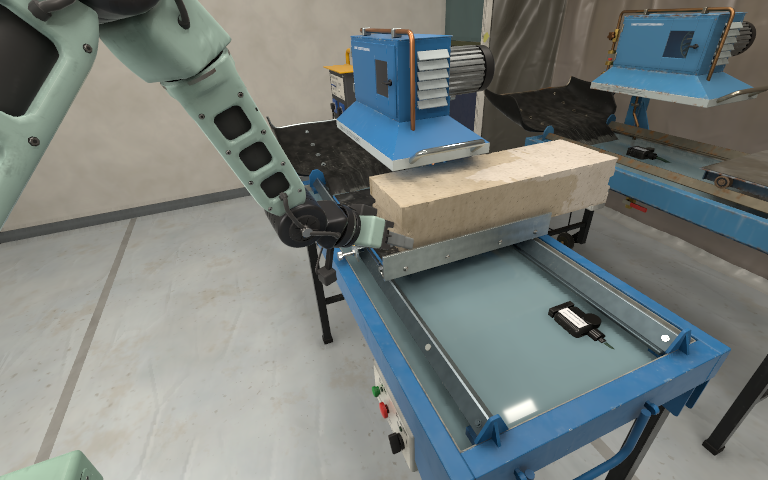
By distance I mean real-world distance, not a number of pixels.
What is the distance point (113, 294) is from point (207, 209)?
3.847 ft

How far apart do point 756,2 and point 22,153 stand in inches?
114.96

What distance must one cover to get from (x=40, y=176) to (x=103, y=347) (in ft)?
5.99

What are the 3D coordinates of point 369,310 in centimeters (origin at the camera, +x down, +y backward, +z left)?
(15.4, -80.7, 3.2)

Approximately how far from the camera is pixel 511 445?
0.54 m

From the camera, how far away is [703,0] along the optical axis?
2067mm

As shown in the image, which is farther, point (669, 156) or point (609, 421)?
point (669, 156)

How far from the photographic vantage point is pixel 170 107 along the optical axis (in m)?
2.96

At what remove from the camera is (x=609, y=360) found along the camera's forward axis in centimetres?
70.1

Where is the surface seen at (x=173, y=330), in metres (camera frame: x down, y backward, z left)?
(0.491, -2.010, 1.141)

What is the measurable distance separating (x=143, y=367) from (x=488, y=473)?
1.86 metres

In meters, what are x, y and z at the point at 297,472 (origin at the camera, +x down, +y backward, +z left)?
(0.847, -1.350, 0.315)

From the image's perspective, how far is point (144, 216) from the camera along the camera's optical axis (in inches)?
127.58

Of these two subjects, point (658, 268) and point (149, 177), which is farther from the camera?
point (149, 177)

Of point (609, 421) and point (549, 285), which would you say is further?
point (549, 285)

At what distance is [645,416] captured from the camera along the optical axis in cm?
61.2

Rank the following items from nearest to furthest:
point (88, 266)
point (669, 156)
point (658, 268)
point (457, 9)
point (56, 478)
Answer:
point (56, 478) < point (669, 156) < point (658, 268) < point (88, 266) < point (457, 9)

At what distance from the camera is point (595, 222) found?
9.140 feet

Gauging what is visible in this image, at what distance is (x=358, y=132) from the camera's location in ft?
3.49

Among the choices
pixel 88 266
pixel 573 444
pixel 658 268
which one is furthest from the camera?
pixel 88 266

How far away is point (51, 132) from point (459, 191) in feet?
2.33

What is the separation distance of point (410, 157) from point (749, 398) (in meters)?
1.35

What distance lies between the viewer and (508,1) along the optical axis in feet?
9.27
